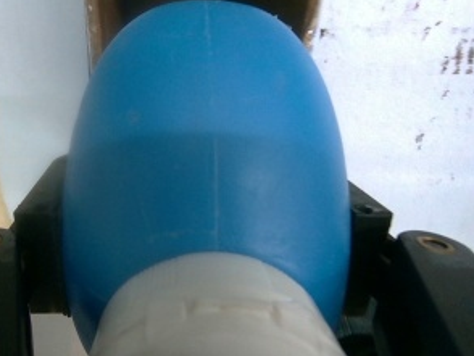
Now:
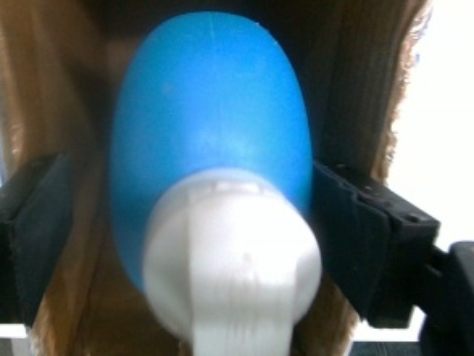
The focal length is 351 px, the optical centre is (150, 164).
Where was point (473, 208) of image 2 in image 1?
[397, 168]
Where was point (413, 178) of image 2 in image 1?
[354, 143]
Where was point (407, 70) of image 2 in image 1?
[312, 52]
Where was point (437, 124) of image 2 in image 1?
[371, 103]
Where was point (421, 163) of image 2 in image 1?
[360, 132]
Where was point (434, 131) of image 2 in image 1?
[369, 108]
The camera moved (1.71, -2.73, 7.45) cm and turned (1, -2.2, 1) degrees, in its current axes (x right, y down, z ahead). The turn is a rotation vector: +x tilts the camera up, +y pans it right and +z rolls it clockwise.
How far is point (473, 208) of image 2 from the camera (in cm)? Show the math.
Same point in image 1: (397, 168)
Lens distortion: small
Without the rotation = (397, 168) rotated by (-1, 2.2, -1) degrees = (418, 170)
Parallax in x = 418 - 473 = -55 px
Pixels from centre = 418 - 150 = 268 px
Depth = (focal length × move right - pixels from centre × move ahead) / parallax = (351 × 1.71 - 268 × 7.45) / (-55) = (600.21 - 1996.6) / (-55) = -1396.39 / (-55) = 25.4 cm
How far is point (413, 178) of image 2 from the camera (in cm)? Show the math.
Same point in image 1: (354, 143)
Lens distortion: small
Without the rotation = (354, 143) rotated by (-1, 2.2, -1) degrees = (372, 145)
Parallax in x = 372 - 413 = -41 px
Pixels from centre = 372 - 150 = 222 px
Depth = (focal length × move right - pixels from centre × move ahead) / parallax = (351 × 1.71 - 222 × 7.45) / (-41) = (600.21 - 1653.9) / (-41) = -1053.69 / (-41) = 25.7 cm
